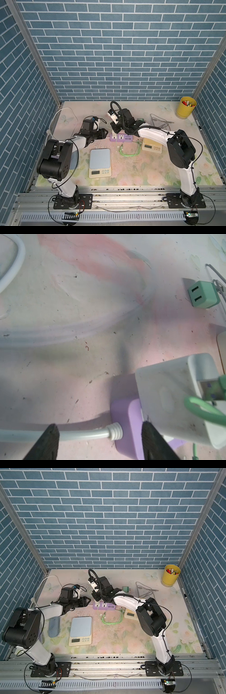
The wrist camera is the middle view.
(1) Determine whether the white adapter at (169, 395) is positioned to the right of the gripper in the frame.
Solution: Yep.
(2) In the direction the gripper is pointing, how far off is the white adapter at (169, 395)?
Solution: About 1.9 cm.
